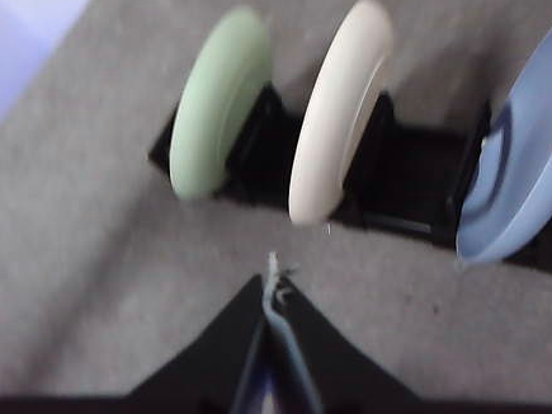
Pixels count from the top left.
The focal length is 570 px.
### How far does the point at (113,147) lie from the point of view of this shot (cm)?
76.4 centimeters

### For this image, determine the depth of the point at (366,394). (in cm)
8.3 centimeters

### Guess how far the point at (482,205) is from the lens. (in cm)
45.5 centimeters

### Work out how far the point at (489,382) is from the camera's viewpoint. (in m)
0.436 meters

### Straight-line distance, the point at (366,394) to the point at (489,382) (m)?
0.396 meters

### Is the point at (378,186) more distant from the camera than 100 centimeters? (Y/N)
N

